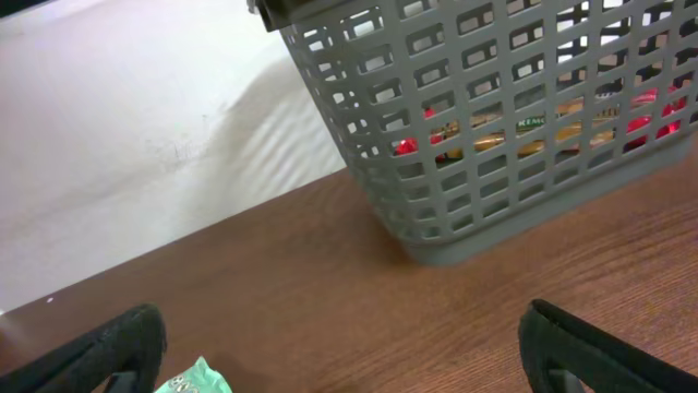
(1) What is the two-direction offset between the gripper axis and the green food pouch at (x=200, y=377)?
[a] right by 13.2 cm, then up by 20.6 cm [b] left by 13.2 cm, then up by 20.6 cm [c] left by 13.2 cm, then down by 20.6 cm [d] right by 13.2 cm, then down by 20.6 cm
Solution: c
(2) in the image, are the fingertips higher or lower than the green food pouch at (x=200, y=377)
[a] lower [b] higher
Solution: b
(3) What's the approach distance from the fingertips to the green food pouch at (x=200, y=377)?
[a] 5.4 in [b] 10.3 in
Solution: a
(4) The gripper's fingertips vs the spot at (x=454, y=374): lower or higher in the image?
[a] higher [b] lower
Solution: a
